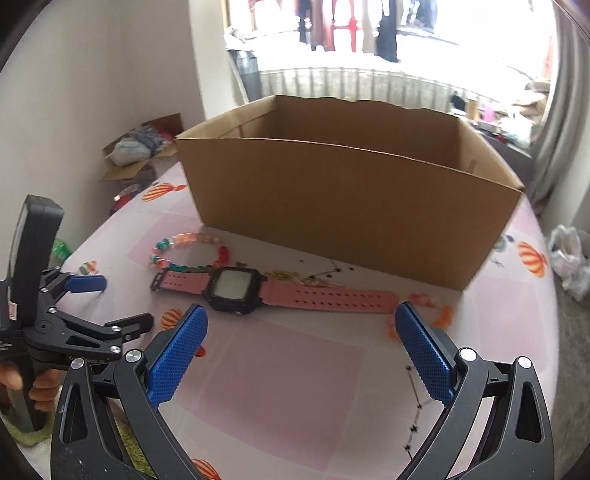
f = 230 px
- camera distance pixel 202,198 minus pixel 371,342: 67 millimetres
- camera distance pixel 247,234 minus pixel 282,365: 87 millimetres
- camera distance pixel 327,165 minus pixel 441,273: -24 millimetres
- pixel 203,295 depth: 179 millimetres
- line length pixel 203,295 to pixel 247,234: 81 millimetres
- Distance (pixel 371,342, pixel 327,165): 134 millimetres
